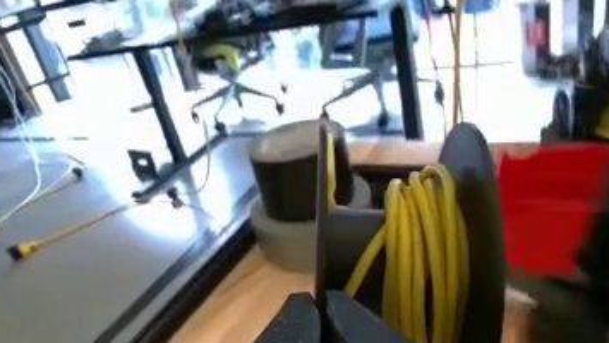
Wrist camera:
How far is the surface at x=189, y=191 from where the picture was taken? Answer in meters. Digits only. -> 2.976
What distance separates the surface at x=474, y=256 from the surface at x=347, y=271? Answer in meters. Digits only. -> 0.027
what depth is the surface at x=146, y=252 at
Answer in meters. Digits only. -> 2.443
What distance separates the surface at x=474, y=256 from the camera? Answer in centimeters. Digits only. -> 11.9
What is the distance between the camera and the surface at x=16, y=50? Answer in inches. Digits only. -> 173.3
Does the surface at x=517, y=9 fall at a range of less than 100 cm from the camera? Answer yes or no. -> no
